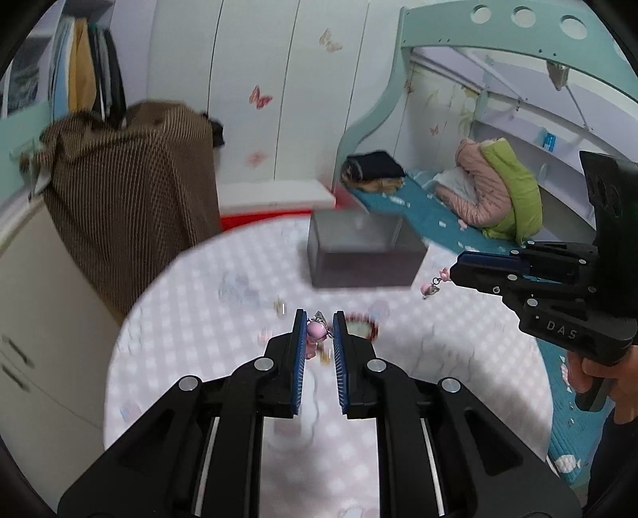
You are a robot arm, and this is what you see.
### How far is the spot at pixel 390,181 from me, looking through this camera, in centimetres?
around 132.3 centimeters

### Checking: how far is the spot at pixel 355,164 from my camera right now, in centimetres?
around 125.4 centimeters

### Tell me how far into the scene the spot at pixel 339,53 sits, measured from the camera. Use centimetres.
around 100.4 centimeters

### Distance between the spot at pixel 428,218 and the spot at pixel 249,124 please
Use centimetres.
around 106.4 centimeters

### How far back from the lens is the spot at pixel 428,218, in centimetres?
around 115.6 centimeters

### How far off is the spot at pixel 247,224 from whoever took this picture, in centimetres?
around 113.3 centimeters

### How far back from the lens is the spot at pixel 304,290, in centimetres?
around 30.3 centimeters

